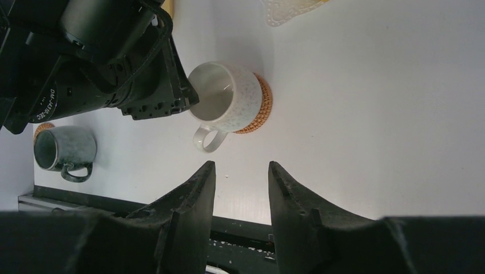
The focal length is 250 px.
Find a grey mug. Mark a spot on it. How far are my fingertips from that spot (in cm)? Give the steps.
Where the fingertips would meet: pixel (242, 165), depth ~ 14.9 cm
Grey mug: pixel (63, 148), depth ~ 46.9 cm
Forward = object depth - fingertip depth = 46.9 - 14.9 = 32.0 cm
Right of the fingertips ~ -34.8 cm
Down from the fingertips ~ 0.6 cm
Straight-line distance = sqrt(forward**2 + right**2 + down**2) = sqrt(32.0**2 + (-34.8)**2 + 0.6**2) = 47.3 cm
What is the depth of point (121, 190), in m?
0.517
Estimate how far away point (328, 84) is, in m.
0.340
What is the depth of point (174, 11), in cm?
44.5
